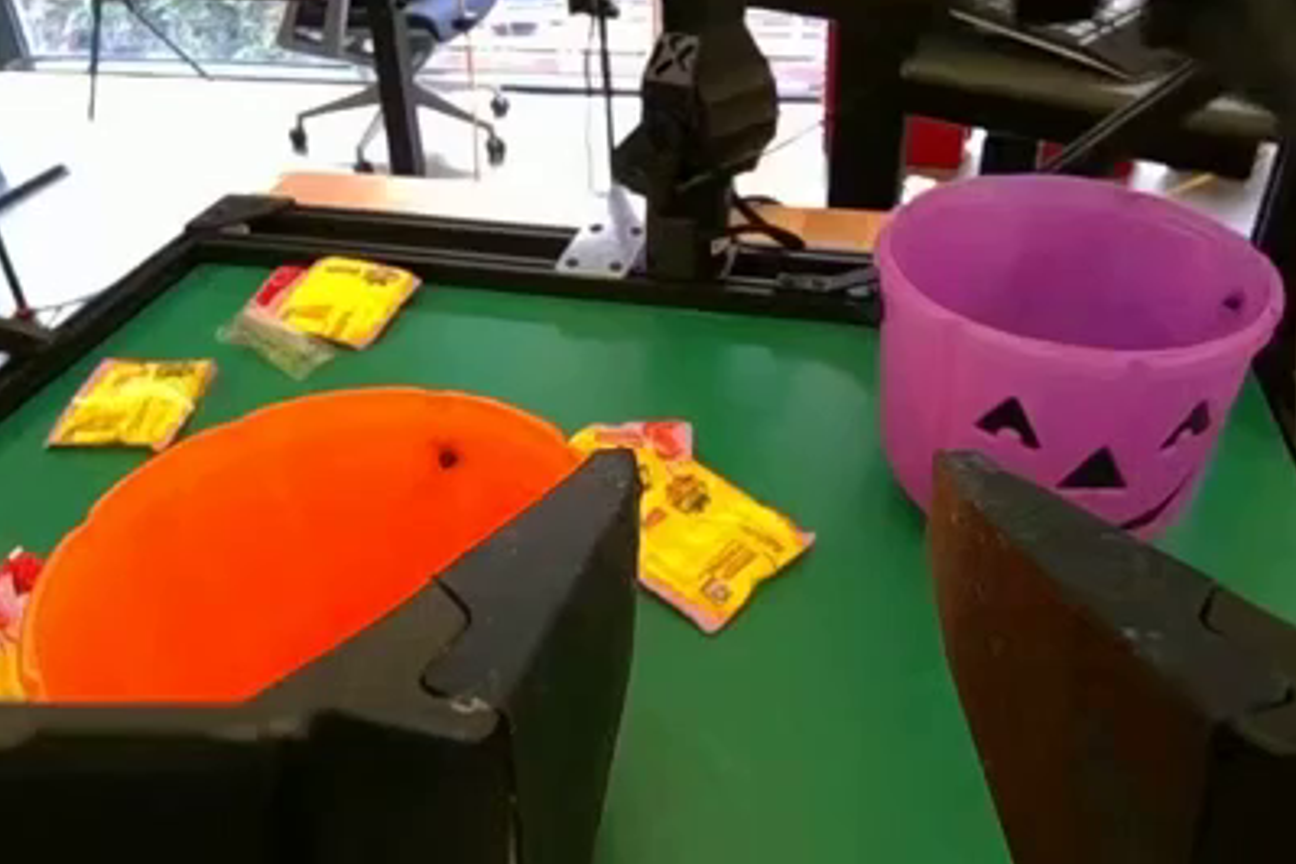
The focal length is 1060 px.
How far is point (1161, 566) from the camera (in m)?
0.076
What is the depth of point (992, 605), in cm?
8.7
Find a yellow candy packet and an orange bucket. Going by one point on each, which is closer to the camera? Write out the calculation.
Yellow candy packet: at (722, 544), depth ≈ 49.9 cm
Orange bucket: at (297, 518), depth ≈ 39.1 cm
Compare the depths: 39.1 < 49.9
Closer: orange bucket
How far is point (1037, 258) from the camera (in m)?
0.548
